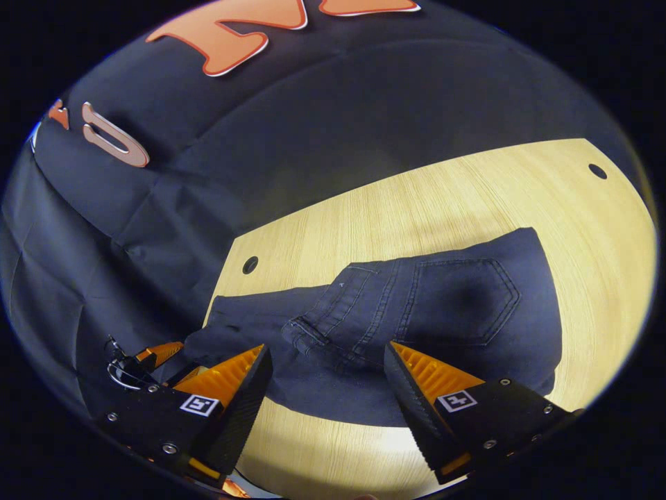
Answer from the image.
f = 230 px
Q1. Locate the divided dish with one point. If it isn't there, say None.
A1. None

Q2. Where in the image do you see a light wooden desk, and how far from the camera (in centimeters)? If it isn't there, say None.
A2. column 404, row 208, 35cm

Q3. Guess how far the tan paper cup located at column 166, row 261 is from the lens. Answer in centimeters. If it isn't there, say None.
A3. None

